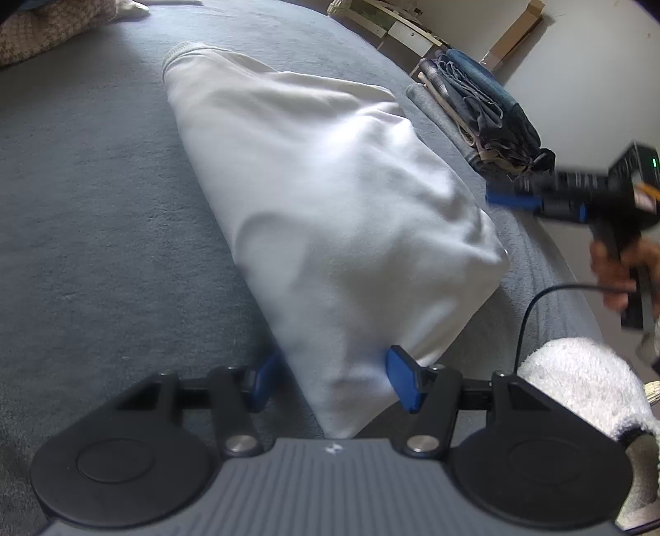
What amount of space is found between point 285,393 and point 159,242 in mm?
102

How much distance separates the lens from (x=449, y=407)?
74mm

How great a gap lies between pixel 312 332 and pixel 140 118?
0.662ft

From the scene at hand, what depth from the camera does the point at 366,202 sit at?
17.1cm

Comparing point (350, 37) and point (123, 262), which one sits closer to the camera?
point (123, 262)

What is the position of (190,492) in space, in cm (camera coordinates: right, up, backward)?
(-2.6, -3.9, -4.1)

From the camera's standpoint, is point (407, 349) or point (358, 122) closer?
point (407, 349)

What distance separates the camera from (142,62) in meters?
0.21

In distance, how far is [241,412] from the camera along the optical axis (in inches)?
2.82

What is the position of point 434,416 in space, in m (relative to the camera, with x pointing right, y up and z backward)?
(0.026, -0.036, -0.070)

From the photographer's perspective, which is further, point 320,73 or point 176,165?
point 320,73

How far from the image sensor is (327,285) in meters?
0.15

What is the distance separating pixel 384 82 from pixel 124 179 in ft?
1.85

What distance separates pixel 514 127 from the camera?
44.5 centimetres

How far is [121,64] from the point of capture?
0.19 m

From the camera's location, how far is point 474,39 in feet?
4.22

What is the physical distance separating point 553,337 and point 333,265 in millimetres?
375

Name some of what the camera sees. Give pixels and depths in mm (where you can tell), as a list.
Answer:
- fluffy white cuff (578, 379): 197 mm
- white garment (330, 215): 154 mm
- grey bed cover (103, 206): 131 mm
- cable (526, 316)
